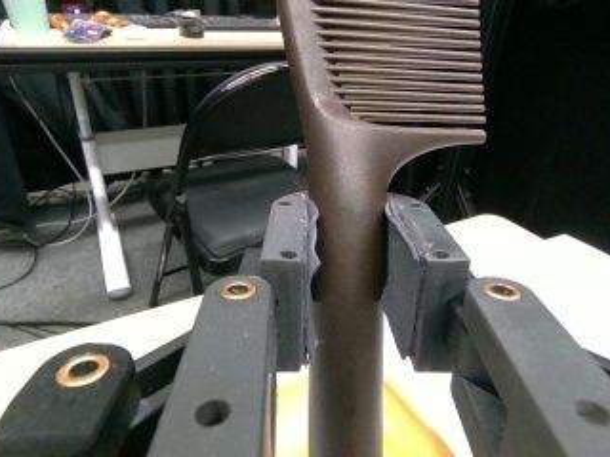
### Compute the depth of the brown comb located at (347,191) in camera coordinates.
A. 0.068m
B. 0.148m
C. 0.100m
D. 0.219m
C

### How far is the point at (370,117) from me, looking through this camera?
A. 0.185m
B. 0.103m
B

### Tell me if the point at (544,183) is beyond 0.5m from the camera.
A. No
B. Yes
B

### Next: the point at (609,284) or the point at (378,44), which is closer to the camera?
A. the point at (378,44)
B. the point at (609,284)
A

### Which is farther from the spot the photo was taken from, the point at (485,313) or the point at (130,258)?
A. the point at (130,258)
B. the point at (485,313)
A

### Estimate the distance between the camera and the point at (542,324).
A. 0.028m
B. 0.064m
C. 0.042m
B

